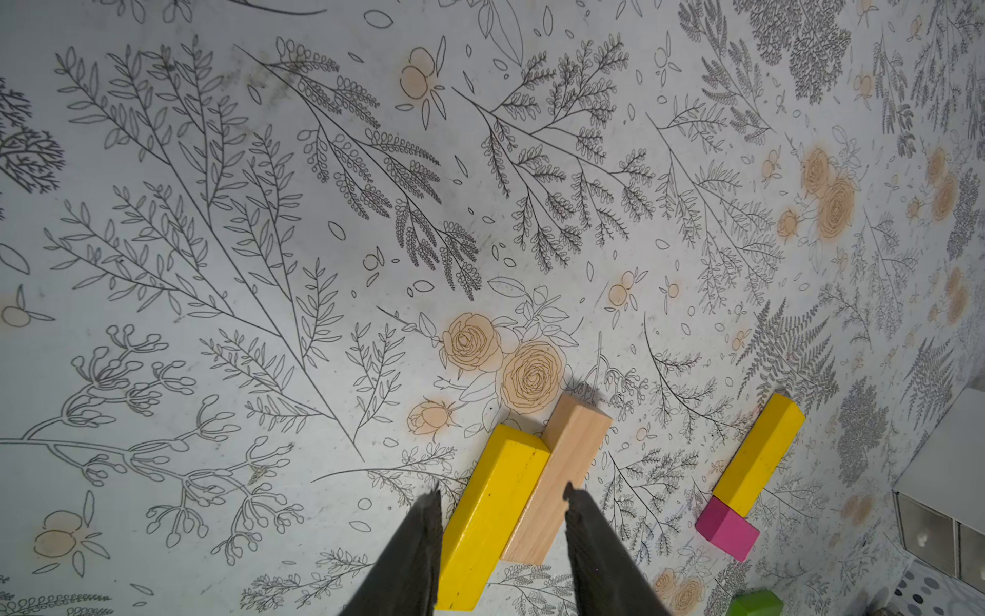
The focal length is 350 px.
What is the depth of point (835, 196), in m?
0.254
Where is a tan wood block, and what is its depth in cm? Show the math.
Pixel: (565, 468)
Edges: (512, 562), (589, 404)
Span in the image = √((589 − 512)² + (562 − 404)²) = 176 px
Actual span ≈ 9.3 cm
Depth = focal length × actual span / span in the image = 350 × 9.3 / 176 = 18.5 cm
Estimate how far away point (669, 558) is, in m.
0.274
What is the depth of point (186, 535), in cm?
13.8
